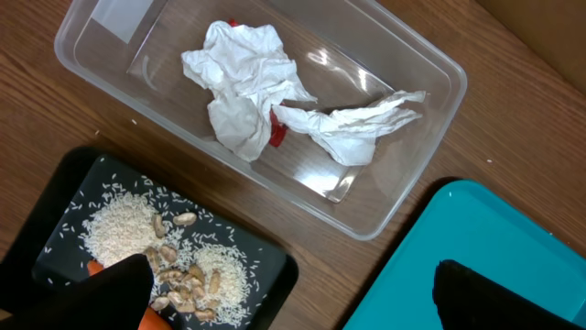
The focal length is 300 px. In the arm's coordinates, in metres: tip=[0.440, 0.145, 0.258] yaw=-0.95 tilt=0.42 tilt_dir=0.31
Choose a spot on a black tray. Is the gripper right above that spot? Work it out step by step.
Black tray: at (88, 169)
Where the gripper would land: (265, 186)
Error right in the picture ≈ -0.195 m
Error up in the picture ≈ 0.015 m
Picture right, in the arm's axes = (cos(yaw), sin(yaw)) = (cos(-0.95), sin(-0.95)) = (0.582, -0.813)
Picture up, in the arm's axes = (-sin(yaw), cos(yaw)) = (0.813, 0.582)
Move = error right × picture right + error up × picture up = -0.195 × (0.582, -0.813) + 0.015 × (0.813, 0.582) = (-0.101, 0.167) m
Goal = tip + move = (0.440, 0.145) + (-0.101, 0.167) = (0.339, 0.312) m
Distance to move = √((-0.101)² + 0.167²) = 0.195 m
Lined up (within 0.02 m)? 0.195 ≥ 0.02, so no
